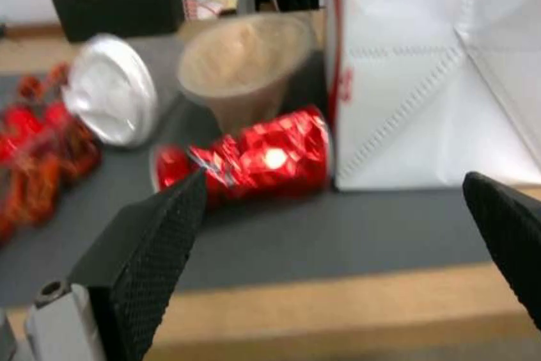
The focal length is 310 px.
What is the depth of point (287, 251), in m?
0.241
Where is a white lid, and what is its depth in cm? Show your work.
Position in the image: (112, 94)
Opposite edges: (86, 123), (142, 62)
Apparent size = sqrt((142 - 86)**2 + (123 - 62)**2) = 83 px
Real size ~ 8.4 cm
Depth = focal length * real size / apparent size = 310 * 8.4 / 83 = 31.4 cm
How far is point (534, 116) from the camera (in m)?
0.250
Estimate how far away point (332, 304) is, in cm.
20.7
